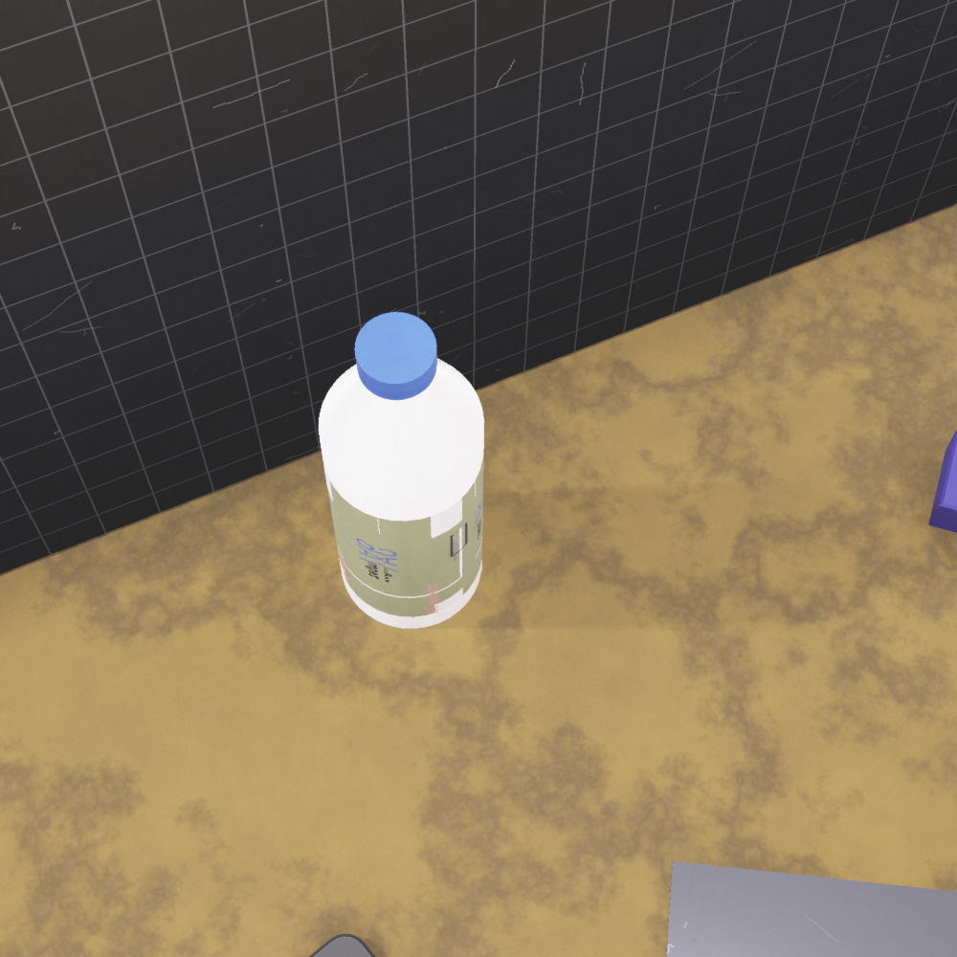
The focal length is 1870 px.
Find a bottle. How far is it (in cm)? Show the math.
Position in the image: (405, 476)
Edge pixels: (324, 470), (482, 470)
Span in the image = 482 − 324 = 158 px
True span ≈ 6.3 cm
Depth = focal length × true span ÷ span in the image = 1870 × 6.3 ÷ 158 = 74.6 cm
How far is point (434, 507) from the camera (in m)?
0.74
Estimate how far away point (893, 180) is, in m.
1.17
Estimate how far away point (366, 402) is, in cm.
70.6
